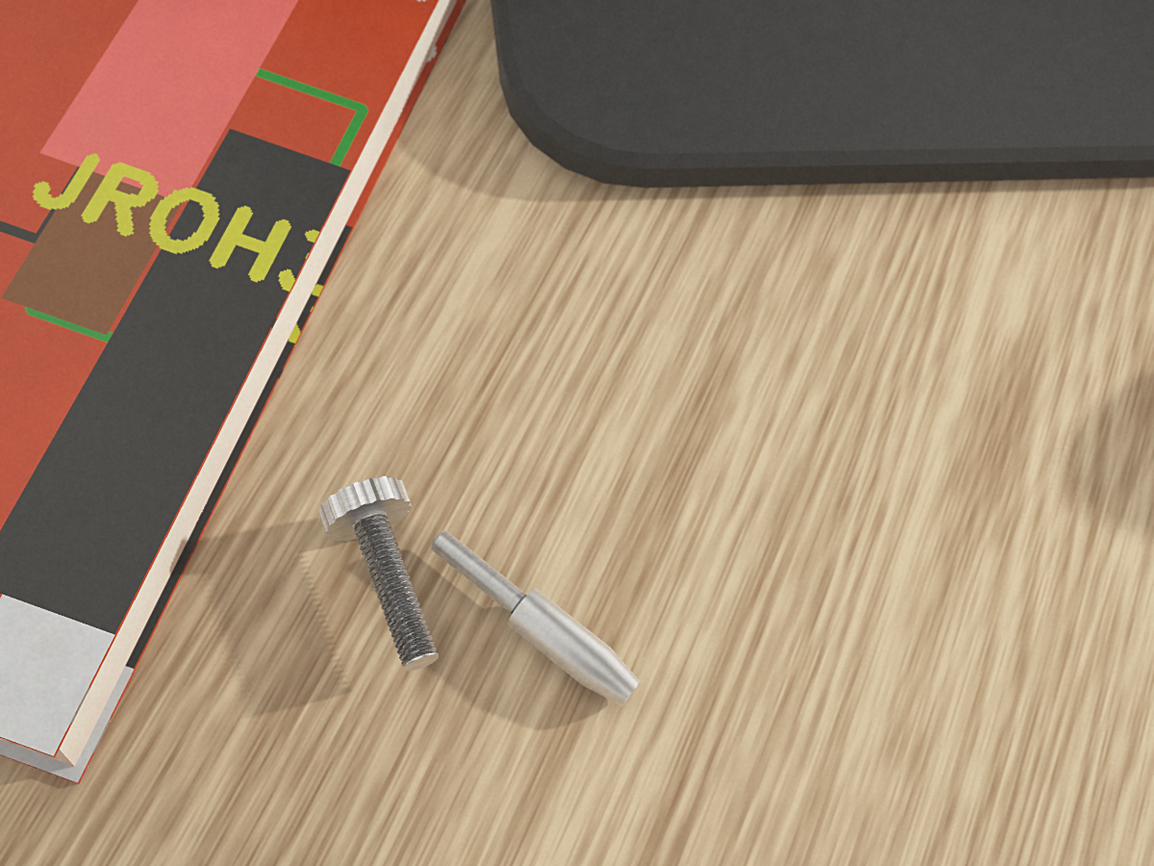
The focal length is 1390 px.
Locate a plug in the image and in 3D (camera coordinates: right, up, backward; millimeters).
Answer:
(544, 624), at (-5, -30, -220)

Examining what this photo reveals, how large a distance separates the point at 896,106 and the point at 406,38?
9.6 cm

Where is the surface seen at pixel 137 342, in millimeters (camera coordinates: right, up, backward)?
(-70, 14, -221)

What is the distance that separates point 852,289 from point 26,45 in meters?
0.155

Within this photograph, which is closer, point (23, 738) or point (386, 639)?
point (23, 738)

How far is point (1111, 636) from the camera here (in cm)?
24.0

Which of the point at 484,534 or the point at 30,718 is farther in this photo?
the point at 484,534

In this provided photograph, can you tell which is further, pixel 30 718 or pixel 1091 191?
pixel 1091 191

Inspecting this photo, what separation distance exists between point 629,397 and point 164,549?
0.084m

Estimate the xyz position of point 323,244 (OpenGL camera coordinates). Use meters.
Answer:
(-0.045, 0.033, -0.245)

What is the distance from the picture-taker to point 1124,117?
0.915 ft

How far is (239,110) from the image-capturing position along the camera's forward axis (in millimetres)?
243

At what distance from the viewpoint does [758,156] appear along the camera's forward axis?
0.264 metres

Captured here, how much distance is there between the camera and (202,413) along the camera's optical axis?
217 millimetres

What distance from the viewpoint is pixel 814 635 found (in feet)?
0.764

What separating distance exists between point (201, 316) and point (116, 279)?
0.015 metres

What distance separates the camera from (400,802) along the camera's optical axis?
213 millimetres

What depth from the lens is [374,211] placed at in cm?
25.9
